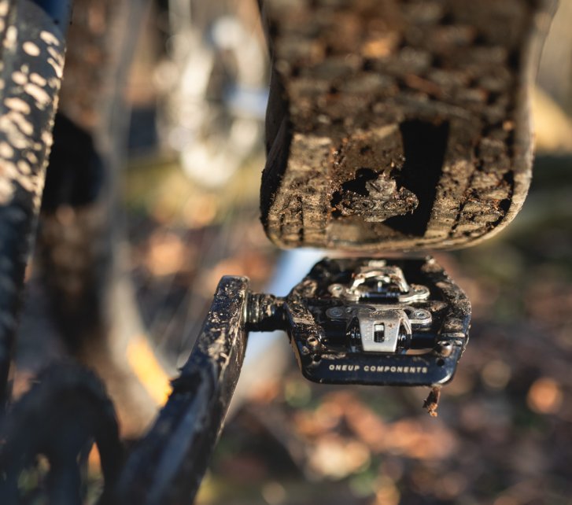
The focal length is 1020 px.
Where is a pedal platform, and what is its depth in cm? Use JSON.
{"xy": [378, 322], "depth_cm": 48.5}
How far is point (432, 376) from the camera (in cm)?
46.7
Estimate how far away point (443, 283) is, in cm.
51.8
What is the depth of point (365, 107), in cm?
45.5
